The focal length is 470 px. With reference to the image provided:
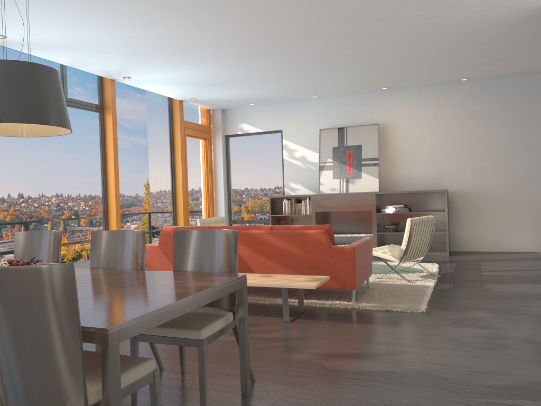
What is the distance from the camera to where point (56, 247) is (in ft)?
11.8

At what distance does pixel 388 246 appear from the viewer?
6.48m

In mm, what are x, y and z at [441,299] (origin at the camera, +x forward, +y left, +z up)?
(4993, -1822, -1071)

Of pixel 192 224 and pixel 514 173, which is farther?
pixel 192 224

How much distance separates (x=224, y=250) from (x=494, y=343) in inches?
85.7

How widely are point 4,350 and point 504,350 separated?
3183mm

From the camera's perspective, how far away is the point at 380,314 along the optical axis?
4.47 meters

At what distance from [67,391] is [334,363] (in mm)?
1999

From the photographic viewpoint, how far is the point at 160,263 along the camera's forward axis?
560cm

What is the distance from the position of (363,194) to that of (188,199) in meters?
3.59

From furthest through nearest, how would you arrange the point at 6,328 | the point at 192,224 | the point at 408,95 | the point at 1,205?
the point at 192,224 > the point at 408,95 > the point at 1,205 > the point at 6,328

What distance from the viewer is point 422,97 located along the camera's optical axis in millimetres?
8956

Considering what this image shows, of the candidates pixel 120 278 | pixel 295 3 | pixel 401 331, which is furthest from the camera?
pixel 295 3

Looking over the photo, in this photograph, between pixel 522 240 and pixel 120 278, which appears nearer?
pixel 120 278

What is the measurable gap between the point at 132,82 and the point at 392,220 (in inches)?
212

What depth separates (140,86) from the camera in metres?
8.13

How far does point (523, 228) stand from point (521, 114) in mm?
2019

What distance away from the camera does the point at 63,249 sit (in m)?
6.83

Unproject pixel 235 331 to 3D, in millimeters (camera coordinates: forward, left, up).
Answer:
(2891, 214, -819)

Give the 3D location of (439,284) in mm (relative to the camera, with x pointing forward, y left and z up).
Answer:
(5770, -2079, -1056)

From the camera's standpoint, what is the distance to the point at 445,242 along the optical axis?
871cm

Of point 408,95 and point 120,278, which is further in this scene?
point 408,95

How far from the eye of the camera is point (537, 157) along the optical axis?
8.24 m
